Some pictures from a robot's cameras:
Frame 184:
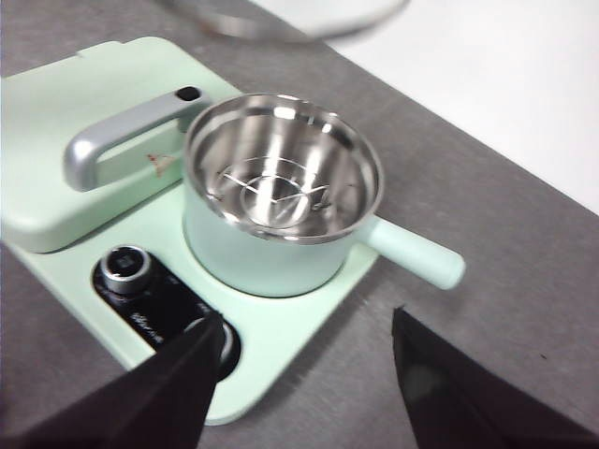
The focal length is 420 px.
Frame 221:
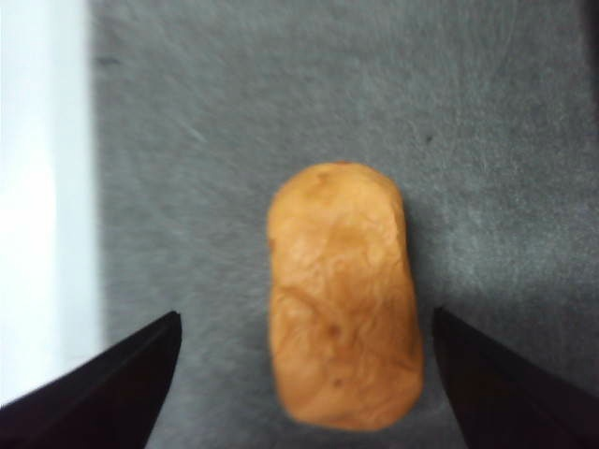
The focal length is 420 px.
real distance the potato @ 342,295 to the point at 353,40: 116 millimetres
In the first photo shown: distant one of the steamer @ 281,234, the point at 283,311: the point at 283,311
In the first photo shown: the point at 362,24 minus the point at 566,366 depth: 233 millimetres
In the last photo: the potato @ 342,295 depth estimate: 125 millimetres
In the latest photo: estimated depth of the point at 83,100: 178 millimetres
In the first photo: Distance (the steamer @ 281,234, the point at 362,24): 516 millimetres
